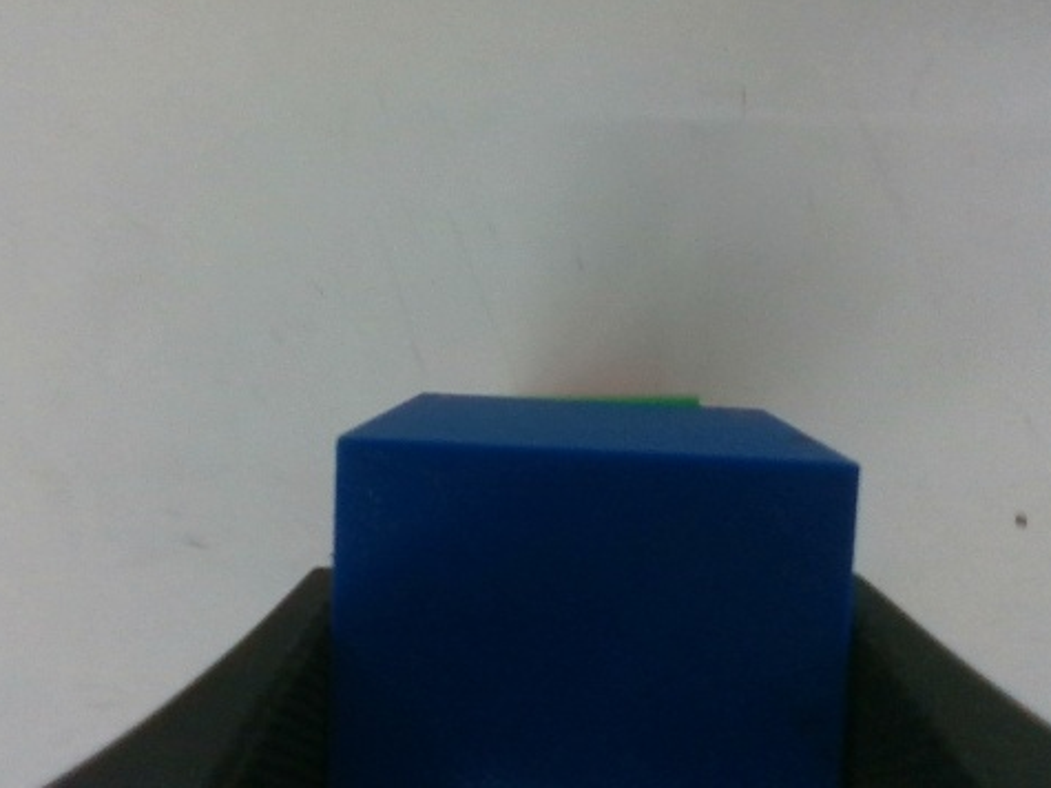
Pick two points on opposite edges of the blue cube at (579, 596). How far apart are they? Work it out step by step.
Physical size ≈ 5.6 cm
Edge pixels: (335, 589), (851, 604)
Apparent size = √((851 - 335)² + (604 - 589)²) = 516 px
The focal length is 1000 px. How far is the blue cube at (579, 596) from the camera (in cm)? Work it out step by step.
Distance from the camera = focal length × physical size / apparent size = 1000 × 5.6 / 516 = 10.9 cm
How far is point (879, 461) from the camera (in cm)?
29.4
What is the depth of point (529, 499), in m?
0.119
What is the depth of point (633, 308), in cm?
29.9
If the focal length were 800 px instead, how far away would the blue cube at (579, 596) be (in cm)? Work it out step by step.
Distance from the camera = focal length × physical size / apparent size = 800 × 5.6 / 516 = 8.7 cm
